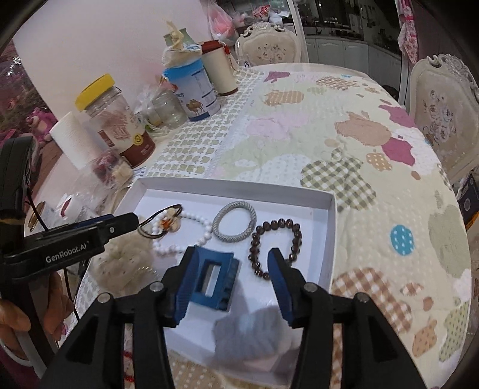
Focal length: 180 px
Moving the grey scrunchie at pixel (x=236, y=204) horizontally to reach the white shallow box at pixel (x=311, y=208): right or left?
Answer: Right
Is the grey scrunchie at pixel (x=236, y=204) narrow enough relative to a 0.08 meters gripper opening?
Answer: Yes
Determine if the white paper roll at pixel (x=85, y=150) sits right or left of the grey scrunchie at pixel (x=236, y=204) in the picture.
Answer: Left
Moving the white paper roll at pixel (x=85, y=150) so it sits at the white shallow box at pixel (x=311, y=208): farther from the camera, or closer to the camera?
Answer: Closer
